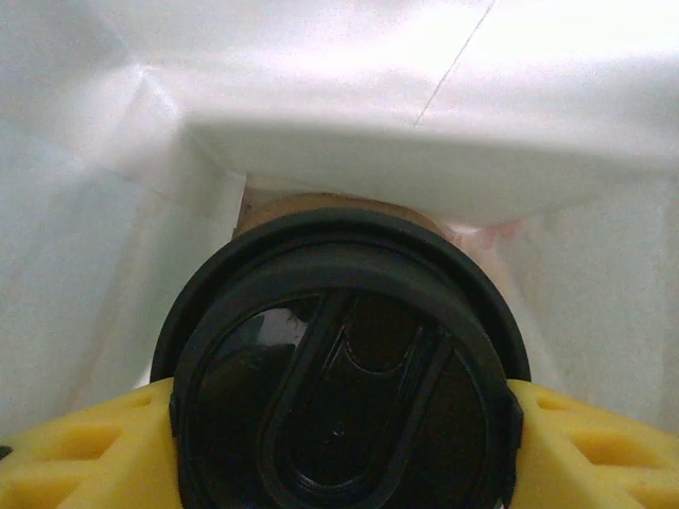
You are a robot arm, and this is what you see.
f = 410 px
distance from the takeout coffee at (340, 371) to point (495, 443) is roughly three centimetres
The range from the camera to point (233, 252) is nine centimetres.
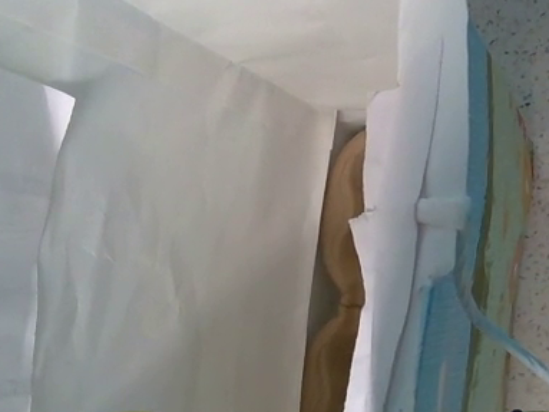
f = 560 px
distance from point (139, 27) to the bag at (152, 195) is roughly six centimetres
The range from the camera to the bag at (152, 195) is twenty-three centimetres.
